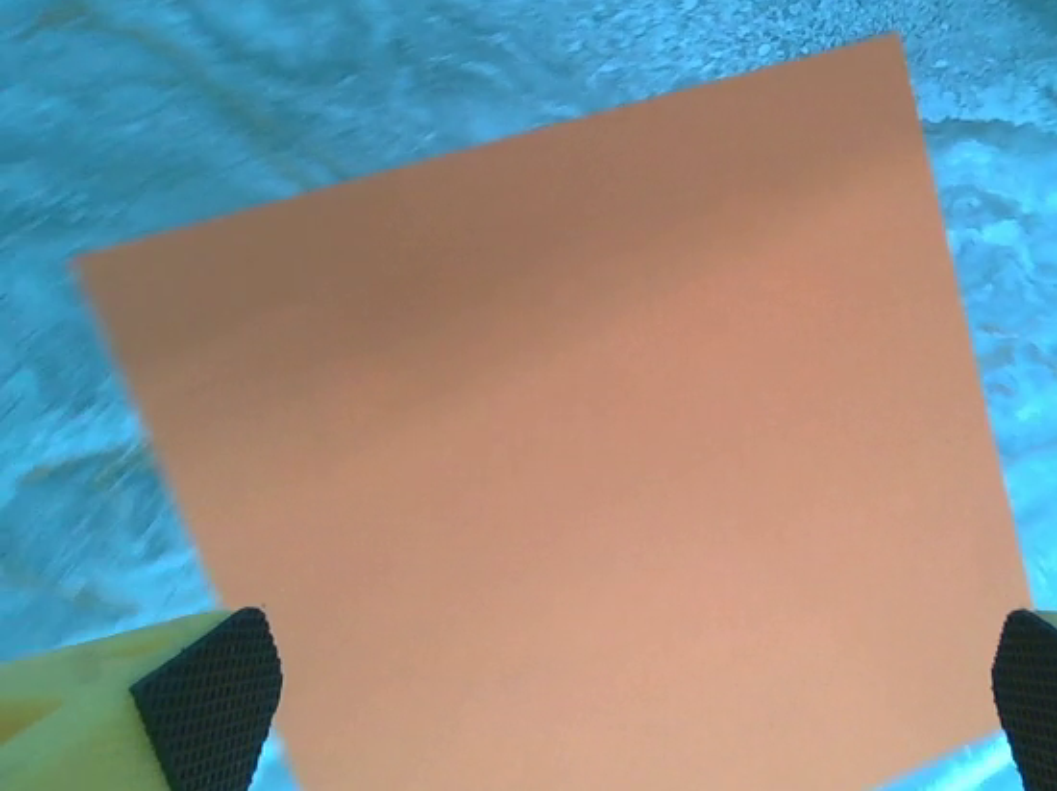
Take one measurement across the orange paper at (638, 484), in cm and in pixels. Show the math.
Real size ≈ 19.0 cm
Opposite edges: (226, 597), (979, 392)
Size in the image = sqrt((979 - 226)^2 + (597 - 392)^2) = 780 px
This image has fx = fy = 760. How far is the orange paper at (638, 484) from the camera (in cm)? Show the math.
Distance from the camera = focal length * real size / size in the image = 760 * 19.0 / 780 = 18.5 cm
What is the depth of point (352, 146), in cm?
15.9
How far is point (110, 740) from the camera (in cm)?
6.5
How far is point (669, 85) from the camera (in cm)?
17.4
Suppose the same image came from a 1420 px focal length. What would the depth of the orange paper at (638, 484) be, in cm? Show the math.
Distance from the camera = focal length * real size / size in the image = 1420 * 19.0 / 780 = 34.6 cm
